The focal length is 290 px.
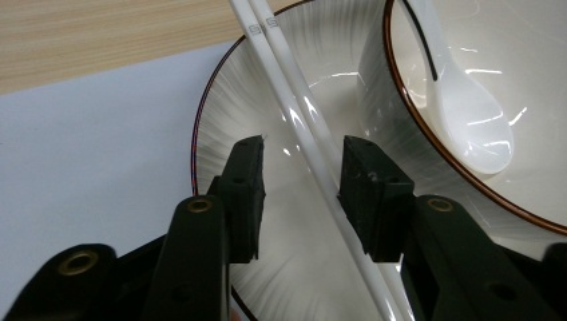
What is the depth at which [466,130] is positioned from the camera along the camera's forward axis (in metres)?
0.132

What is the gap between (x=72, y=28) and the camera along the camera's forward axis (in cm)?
17.4

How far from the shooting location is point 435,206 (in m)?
0.071

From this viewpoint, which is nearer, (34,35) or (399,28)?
(399,28)

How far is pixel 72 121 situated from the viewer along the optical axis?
138 millimetres

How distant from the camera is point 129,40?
0.582 feet

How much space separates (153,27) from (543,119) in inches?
8.52

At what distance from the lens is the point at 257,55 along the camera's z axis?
128mm

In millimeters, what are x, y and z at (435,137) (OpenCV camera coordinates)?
(42, -7, 79)

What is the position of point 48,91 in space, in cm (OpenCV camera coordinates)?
(-11.5, -3.4, 14.1)

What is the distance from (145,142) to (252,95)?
57 mm

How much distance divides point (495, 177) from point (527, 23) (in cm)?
6.8

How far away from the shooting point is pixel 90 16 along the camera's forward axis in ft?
0.585

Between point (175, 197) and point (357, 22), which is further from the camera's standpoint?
point (357, 22)

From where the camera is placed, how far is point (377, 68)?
9.3cm

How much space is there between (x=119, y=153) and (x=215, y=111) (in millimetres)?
54

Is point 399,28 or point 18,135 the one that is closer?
point 399,28
